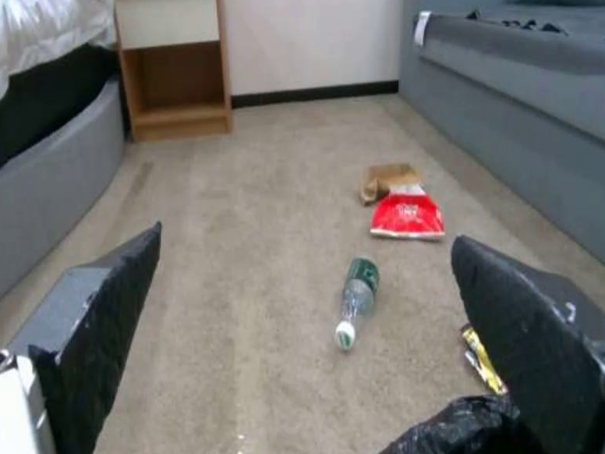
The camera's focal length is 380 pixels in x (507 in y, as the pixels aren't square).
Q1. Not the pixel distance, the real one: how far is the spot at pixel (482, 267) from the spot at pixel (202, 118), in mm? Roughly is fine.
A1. 1526 mm

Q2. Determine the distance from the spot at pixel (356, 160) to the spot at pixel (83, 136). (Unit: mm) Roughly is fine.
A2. 850 mm

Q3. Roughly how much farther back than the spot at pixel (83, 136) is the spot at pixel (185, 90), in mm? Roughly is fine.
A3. 710 mm

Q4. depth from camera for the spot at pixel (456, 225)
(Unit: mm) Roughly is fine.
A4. 958 mm

